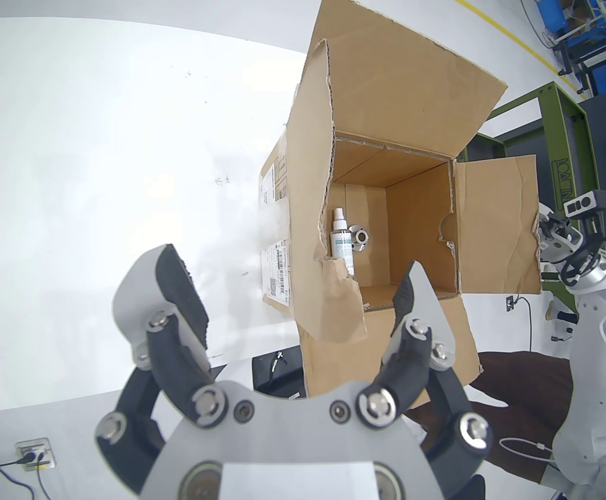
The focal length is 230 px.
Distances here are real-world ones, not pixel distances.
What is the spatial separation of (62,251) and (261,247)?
290mm

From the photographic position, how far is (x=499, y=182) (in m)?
0.333

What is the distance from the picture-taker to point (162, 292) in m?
0.083

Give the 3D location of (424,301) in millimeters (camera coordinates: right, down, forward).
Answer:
(58, 22, 100)

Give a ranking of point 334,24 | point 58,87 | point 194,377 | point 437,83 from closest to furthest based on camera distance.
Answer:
point 194,377, point 334,24, point 437,83, point 58,87

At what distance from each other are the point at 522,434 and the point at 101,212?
1.085m

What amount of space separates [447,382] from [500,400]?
3.269ft

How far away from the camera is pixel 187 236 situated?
0.367m

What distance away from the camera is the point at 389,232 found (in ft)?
1.613

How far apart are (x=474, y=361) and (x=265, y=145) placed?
0.500 metres

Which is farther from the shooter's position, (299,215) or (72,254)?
(72,254)

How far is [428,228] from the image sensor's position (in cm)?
40.0

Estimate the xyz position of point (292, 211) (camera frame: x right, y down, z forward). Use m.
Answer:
(-0.002, -0.043, 0.238)

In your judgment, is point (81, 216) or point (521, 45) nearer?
point (81, 216)

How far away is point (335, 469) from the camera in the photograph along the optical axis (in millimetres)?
48

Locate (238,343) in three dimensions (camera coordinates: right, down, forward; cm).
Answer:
(-9.7, 15.7, 39.2)

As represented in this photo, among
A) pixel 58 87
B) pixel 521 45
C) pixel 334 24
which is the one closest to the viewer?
pixel 334 24

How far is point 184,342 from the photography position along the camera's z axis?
0.077 m

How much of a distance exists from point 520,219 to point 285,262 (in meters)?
0.364

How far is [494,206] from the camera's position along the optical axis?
0.336 metres

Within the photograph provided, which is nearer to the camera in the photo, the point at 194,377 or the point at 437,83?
the point at 194,377

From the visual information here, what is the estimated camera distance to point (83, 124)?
315mm

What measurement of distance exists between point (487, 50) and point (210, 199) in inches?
125.08
